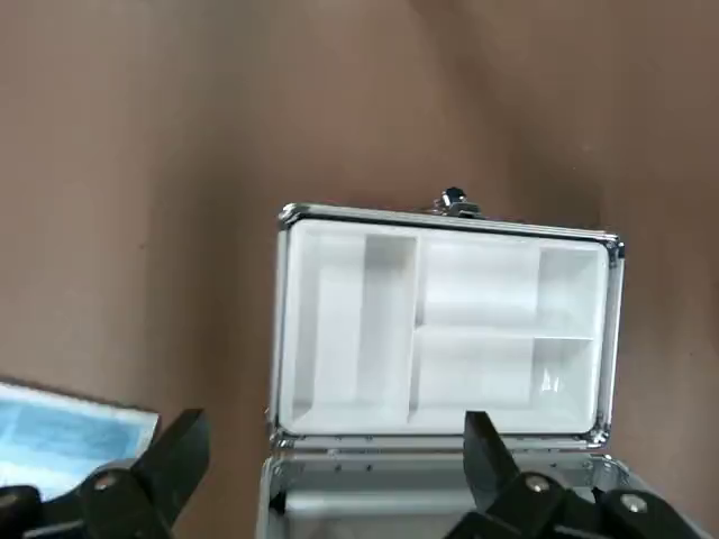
Prompt: Test: the lid width greater than 100 millimeters?
Response: Yes.

Prompt: Compute the depth of the lid in camera coordinates.
Response: About 336 millimeters.

